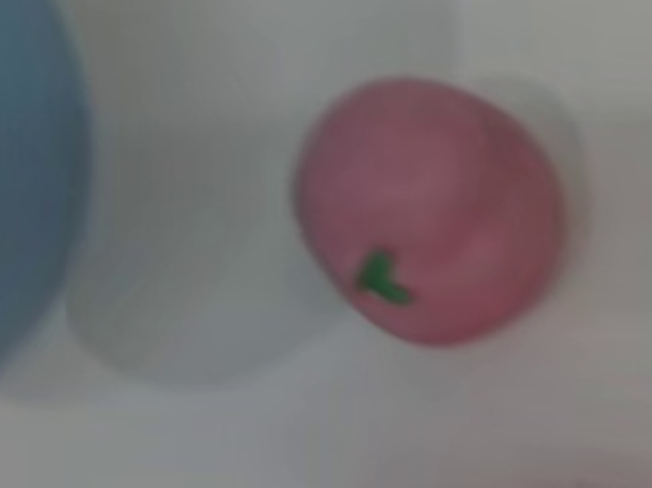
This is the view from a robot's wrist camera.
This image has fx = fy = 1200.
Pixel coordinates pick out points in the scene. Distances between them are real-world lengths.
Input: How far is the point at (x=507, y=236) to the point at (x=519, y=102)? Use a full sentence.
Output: The estimated distance from the point at (x=519, y=102) to the point at (x=507, y=236) is 5.5cm.
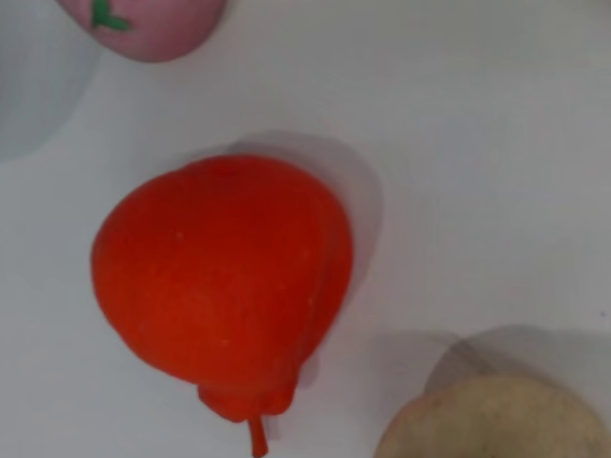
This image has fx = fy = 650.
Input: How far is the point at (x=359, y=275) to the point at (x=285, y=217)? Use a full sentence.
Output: The estimated distance from the point at (x=285, y=217) to the point at (x=359, y=275) is 4.6cm.
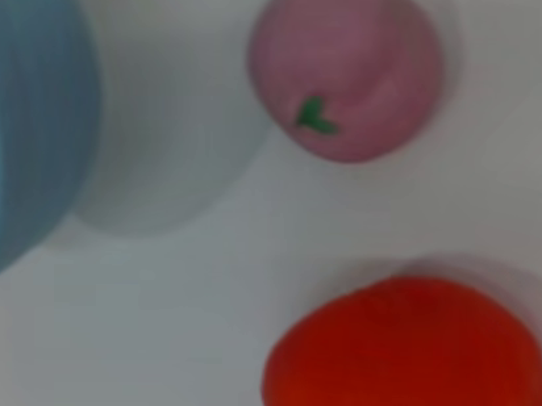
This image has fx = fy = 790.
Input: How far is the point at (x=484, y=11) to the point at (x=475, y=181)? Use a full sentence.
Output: The estimated distance from the point at (x=475, y=181) to the point at (x=484, y=11) is 5.8cm.
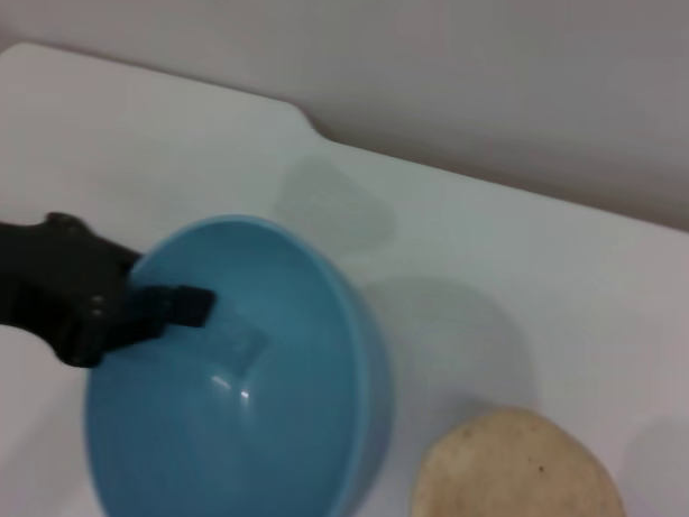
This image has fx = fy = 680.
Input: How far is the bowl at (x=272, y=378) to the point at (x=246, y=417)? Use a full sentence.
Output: The estimated distance from the point at (x=246, y=417) to the bowl at (x=272, y=378) is 2.3cm.
